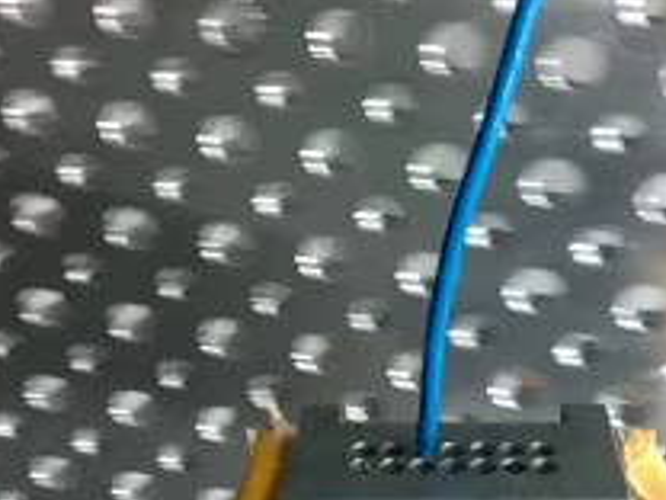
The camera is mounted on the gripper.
Question: In three-dimensional space, how far apart are the spot at 545,325 and the spot at 59,498? Roughly is fine.
Answer: About 5 in

Question: In three-dimensional space, how far apart are the spot at 43,415 and the spot at 225,123? Roughly is fine.
Answer: About 3 in

Question: In three-dimensional space, how far apart are the spot at 478,296 and the spot at 136,315? Roughly is fine.
Answer: About 3 in

Question: Can you tell if the spot at 545,325 is closer to the camera than the spot at 136,315? True or false?
Answer: True

Question: Work out how far the spot at 478,296 is from the camera's viewpoint. Roughly is fine.
Answer: About 7 in

Question: Camera distance of the spot at 187,408? Roughly is fine.
Answer: About 8 in

Question: How far is the spot at 59,498 from me, looking through this camera? Roughly is fine.
Answer: About 9 in

